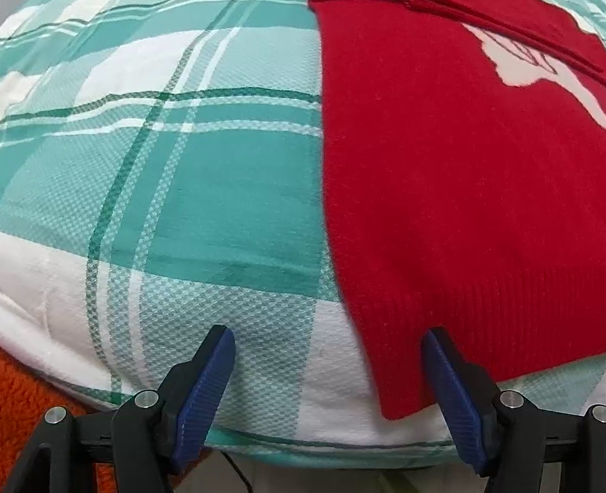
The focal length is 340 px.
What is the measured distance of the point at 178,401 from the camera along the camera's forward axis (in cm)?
7.4

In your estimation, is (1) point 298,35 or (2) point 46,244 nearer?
(2) point 46,244

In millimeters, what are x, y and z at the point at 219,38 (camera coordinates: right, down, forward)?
(-56, -133, 183)

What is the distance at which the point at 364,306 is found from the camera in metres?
0.12

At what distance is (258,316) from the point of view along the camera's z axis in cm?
11.9

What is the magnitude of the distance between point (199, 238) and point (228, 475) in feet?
1.79

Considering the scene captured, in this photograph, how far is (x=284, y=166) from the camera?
13.5cm

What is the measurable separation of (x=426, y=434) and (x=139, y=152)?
187mm

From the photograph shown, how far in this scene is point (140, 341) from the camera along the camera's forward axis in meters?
0.12

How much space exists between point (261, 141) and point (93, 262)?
87 millimetres

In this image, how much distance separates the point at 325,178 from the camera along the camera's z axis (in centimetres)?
13.1

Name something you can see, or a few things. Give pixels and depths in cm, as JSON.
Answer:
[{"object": "pale motif", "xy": [542, 67], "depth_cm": 18.4}, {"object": "teal-and-white plaid bedspread", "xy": [122, 166], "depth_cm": 13.4}]

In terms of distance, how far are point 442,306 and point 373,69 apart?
4.88 inches

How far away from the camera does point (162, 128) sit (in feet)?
0.47

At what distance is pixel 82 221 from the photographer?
122 mm

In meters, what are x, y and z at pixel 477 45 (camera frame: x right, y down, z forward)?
(0.122, -0.144, 0.186)

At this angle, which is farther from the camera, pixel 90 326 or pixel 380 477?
pixel 380 477

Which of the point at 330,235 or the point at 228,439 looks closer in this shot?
the point at 330,235
